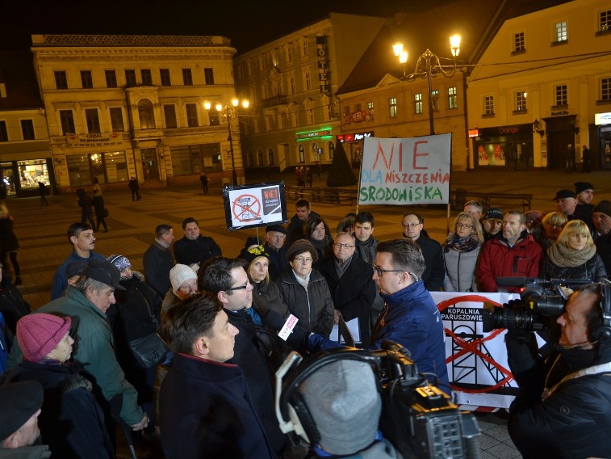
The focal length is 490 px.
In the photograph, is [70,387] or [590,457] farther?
[70,387]

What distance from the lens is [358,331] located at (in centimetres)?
544

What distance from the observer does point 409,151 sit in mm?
7819

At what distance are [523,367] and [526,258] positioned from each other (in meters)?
3.57

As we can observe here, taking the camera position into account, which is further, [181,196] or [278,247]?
[181,196]

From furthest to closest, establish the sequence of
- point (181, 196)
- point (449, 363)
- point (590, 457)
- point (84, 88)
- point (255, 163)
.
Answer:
1. point (255, 163)
2. point (84, 88)
3. point (181, 196)
4. point (449, 363)
5. point (590, 457)

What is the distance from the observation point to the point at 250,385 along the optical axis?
2852mm

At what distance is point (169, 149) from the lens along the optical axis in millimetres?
48726

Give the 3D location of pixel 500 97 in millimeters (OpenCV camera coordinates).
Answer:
(13652, -9223, 34400)

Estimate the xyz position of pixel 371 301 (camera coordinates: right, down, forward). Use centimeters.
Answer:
(73, 78, 539)

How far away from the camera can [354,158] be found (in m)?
47.1

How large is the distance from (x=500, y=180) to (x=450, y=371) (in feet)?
89.8

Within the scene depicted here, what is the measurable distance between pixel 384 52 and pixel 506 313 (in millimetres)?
47791

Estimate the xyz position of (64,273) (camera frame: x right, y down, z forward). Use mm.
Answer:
(-2818, 516, 5746)

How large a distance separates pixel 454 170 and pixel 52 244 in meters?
30.7

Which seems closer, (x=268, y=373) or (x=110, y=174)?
(x=268, y=373)

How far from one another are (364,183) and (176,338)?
6.13 m

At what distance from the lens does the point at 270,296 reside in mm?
4499

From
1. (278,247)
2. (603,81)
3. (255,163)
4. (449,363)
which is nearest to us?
(449,363)

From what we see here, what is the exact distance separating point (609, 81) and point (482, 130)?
28.7 feet

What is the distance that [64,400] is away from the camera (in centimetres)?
273

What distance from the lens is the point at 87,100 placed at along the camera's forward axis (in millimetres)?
45574

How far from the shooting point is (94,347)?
352cm
